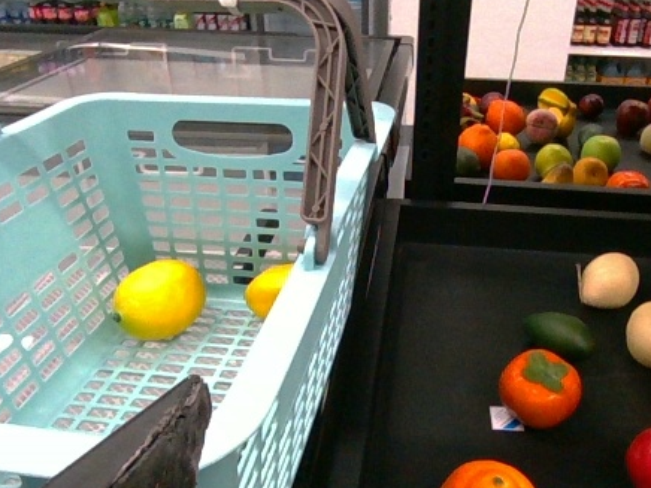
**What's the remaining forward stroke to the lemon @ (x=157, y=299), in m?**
0.338 meters

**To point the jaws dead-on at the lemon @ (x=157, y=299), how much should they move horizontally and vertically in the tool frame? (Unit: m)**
left by 0.202 meters, then down by 0.193 meters

